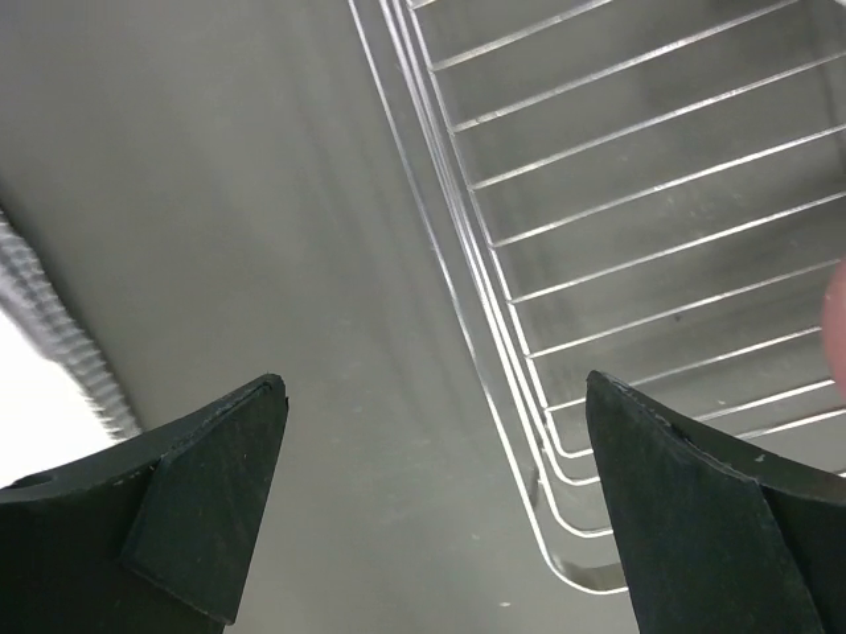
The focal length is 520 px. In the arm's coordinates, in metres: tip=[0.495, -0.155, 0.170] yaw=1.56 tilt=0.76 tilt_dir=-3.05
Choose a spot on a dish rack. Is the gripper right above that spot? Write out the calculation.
Dish rack: at (624, 164)
Where the gripper would land: (462, 321)
Error right in the image ≈ 0.085 m
Error up in the image ≈ 0.084 m
Image right, in the arm's axes = (cos(yaw), sin(yaw)) = (cos(1.56), sin(1.56)) = (0.011, 1.000)
Image up, in the arm's axes = (-sin(yaw), cos(yaw)) = (-1.000, 0.011)
Move = error right * image right + error up * image up = 0.085 * (0.011, 1.000) + 0.084 * (-1.000, 0.011) = (-0.083, 0.086) m
Goal = tip + move = (0.495, -0.155) + (-0.083, 0.086) = (0.412, -0.069) m
Length of the move = sqrt((-0.083)^2 + 0.086^2) = 0.120 m
Lined up (within 0.02 m)? 0.120 >= 0.02, so no
